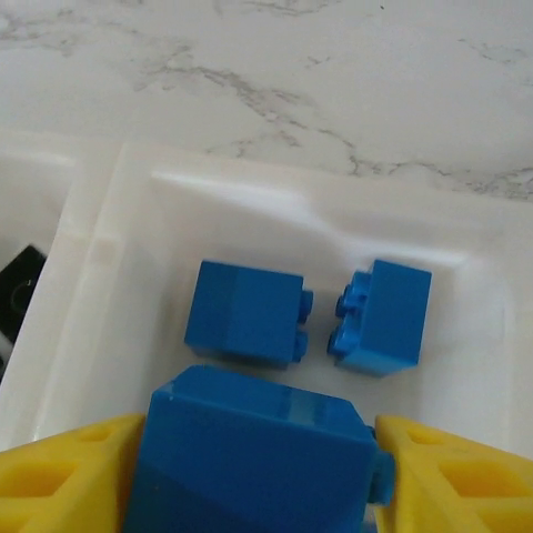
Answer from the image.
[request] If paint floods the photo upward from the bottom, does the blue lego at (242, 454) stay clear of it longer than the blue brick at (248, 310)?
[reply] No.
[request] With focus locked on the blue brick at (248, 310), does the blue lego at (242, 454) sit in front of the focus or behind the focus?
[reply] In front of the focus.
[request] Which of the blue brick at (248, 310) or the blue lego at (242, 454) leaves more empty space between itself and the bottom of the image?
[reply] The blue brick.
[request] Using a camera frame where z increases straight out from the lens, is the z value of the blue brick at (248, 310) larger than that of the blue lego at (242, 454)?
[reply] Yes.
